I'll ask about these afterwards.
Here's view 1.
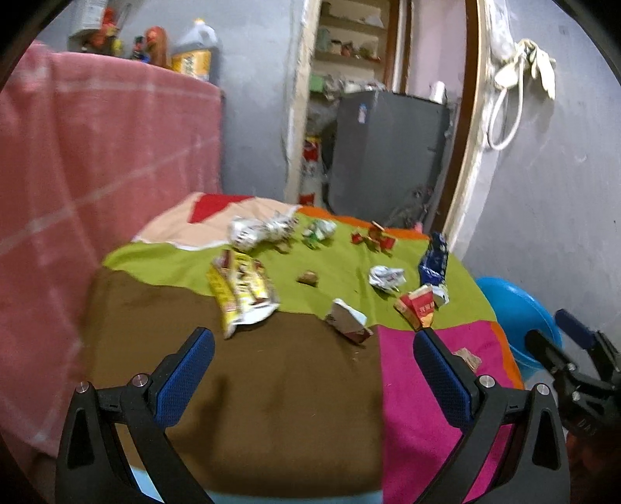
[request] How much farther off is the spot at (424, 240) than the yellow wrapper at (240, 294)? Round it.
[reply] around 9 inches
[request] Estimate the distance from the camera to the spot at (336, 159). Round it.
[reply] around 55 inches
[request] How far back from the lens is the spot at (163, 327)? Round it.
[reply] around 6 inches
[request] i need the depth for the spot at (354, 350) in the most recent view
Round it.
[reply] around 7 inches
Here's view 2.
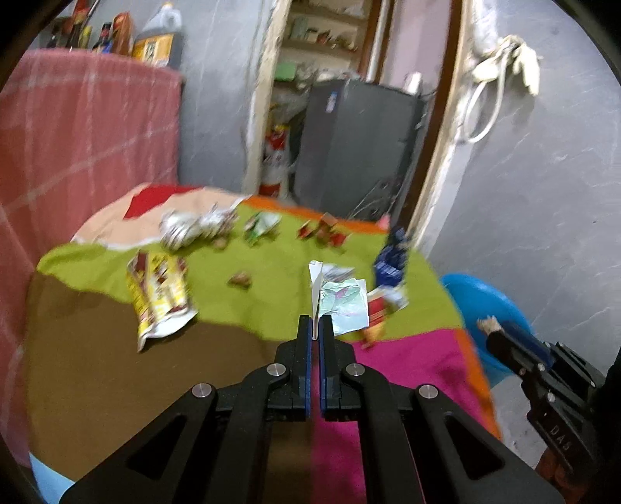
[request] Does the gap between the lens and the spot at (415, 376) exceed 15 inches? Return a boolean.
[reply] false
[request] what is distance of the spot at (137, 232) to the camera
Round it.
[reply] around 8 inches
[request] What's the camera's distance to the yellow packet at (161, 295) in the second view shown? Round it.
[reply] around 6 inches
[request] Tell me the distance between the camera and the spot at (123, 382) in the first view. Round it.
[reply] around 4 inches
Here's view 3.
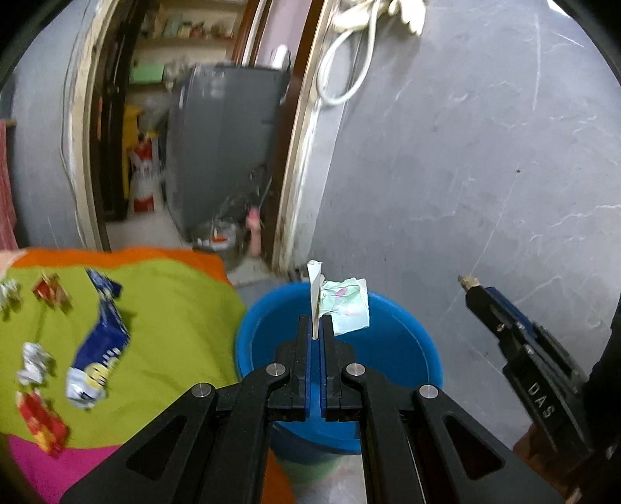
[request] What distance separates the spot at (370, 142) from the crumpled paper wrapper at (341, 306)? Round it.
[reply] around 27 inches
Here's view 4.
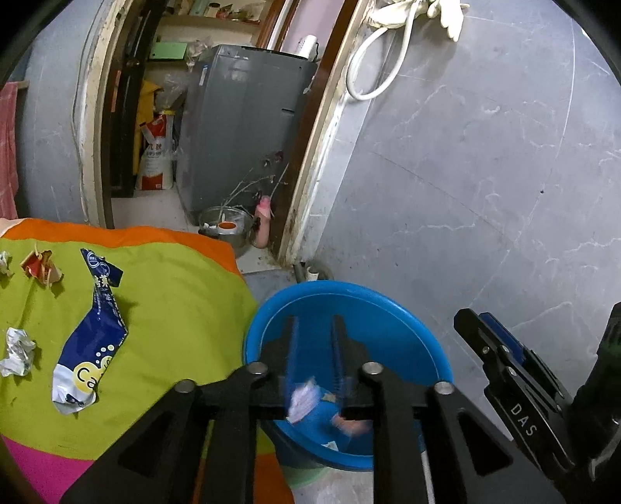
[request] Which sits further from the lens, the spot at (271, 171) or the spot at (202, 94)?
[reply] the spot at (271, 171)
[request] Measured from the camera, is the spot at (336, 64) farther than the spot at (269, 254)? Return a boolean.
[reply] false
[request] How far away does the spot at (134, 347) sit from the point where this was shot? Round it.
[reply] around 5 inches
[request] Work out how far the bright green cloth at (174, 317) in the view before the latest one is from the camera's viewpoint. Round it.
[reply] around 8 inches
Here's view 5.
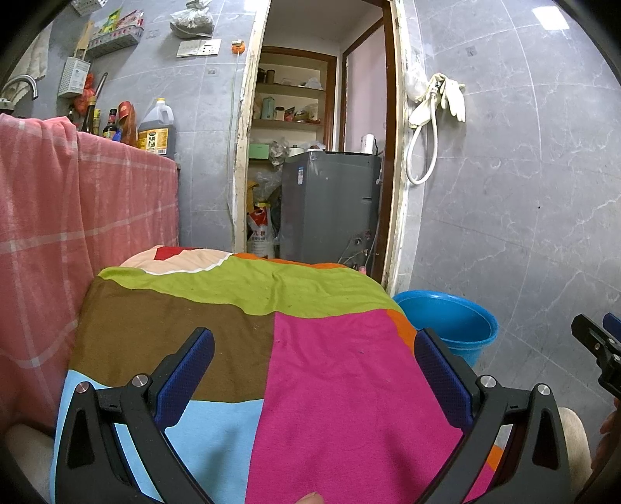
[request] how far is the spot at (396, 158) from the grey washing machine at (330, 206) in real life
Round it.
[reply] around 18 inches
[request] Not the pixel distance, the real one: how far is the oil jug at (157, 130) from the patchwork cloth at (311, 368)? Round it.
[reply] around 32 inches
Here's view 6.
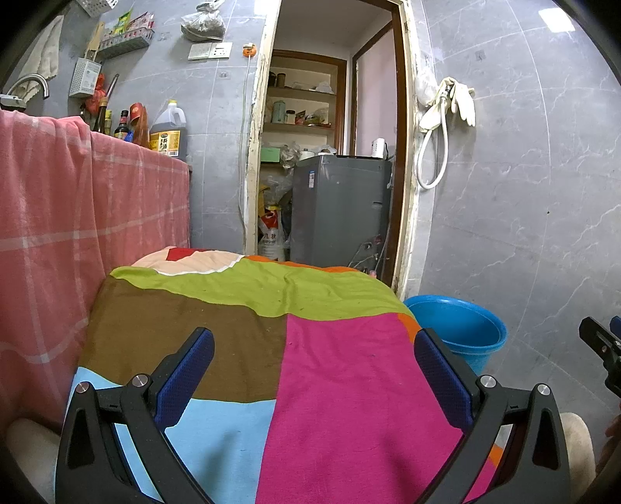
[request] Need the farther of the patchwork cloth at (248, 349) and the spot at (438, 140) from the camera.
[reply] the spot at (438, 140)
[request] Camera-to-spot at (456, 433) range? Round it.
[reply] around 5 inches
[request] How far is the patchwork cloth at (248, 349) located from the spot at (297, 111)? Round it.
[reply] around 89 inches
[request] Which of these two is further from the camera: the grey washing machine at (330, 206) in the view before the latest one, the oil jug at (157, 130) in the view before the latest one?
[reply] the grey washing machine
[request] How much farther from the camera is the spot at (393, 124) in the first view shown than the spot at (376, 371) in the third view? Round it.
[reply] 35 inches
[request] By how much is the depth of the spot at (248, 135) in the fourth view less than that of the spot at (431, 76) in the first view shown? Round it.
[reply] 6 inches
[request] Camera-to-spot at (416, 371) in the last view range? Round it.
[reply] around 9 inches
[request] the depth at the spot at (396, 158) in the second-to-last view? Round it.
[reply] around 39 inches
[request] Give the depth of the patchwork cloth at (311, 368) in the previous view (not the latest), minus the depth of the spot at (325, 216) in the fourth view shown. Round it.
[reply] -28 inches
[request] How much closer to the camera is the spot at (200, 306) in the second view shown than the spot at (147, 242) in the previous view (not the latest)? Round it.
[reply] 10 inches
